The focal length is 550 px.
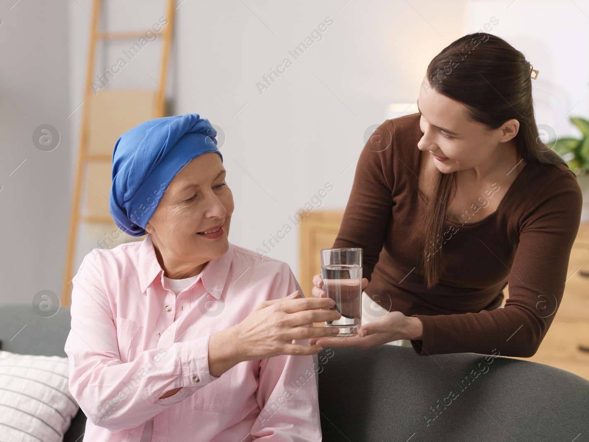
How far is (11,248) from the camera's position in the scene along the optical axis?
3.74m

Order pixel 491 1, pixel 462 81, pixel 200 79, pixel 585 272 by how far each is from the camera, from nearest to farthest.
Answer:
pixel 462 81
pixel 585 272
pixel 491 1
pixel 200 79

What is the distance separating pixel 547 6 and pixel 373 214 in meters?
2.37

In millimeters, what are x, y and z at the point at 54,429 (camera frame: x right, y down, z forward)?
(-733, 635, 1670)

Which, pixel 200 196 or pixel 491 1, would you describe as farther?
pixel 491 1

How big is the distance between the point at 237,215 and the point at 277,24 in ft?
4.50

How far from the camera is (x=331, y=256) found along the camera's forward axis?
115 cm

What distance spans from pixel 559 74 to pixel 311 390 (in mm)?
2720

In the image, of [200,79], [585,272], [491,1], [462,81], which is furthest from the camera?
[200,79]

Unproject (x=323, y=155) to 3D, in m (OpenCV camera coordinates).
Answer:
(0.20, -0.45, 3.76)

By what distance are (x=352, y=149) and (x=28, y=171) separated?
2.27m

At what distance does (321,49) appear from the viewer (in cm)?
370

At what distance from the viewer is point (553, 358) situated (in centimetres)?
284

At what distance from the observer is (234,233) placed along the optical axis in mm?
4098

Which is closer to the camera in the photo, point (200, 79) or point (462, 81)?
point (462, 81)

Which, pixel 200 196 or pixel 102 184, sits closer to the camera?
pixel 200 196

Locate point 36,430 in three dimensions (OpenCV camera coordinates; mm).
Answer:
(-773, 625, 1637)

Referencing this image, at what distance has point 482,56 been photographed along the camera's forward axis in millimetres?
1277

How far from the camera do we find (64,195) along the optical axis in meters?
4.19

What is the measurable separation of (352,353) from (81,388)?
705mm

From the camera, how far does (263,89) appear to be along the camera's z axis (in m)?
3.86

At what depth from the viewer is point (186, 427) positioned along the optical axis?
1288 millimetres

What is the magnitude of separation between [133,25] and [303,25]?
1279mm
